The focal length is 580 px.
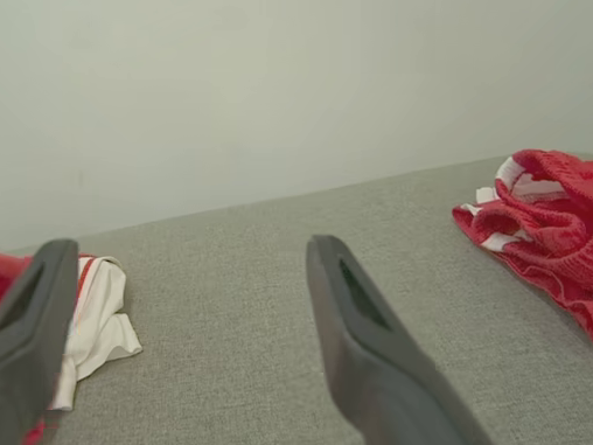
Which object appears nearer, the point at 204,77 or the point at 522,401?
the point at 522,401

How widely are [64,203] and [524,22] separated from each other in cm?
54.9

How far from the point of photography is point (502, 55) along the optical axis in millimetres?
661

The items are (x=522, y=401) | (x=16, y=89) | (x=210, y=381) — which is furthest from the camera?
(x=16, y=89)

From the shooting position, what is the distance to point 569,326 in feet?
1.002

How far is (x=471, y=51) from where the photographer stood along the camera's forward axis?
2.149 feet

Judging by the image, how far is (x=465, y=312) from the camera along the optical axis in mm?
322

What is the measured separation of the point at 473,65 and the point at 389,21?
0.356 feet

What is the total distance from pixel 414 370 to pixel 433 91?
618 millimetres

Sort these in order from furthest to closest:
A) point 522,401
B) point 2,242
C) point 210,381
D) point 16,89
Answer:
point 2,242 > point 16,89 > point 210,381 > point 522,401

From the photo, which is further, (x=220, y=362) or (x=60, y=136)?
(x=60, y=136)

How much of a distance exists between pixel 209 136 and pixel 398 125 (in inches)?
8.47

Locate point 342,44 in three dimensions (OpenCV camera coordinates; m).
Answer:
(0.048, -0.191, 0.630)

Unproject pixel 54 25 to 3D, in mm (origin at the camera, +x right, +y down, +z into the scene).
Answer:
(-253, -208, 572)

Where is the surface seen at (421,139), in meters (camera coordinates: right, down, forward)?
(0.141, -0.095, 0.683)

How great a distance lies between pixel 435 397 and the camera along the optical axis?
0.080 metres

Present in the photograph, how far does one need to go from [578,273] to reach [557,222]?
3.4 centimetres

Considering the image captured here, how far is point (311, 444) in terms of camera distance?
0.827 feet

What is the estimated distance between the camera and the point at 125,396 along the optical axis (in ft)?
0.924

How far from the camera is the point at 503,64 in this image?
0.666 meters

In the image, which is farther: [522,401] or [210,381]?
[210,381]

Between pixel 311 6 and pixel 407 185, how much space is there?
24.0cm

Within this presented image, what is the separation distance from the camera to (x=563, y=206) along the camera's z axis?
346mm
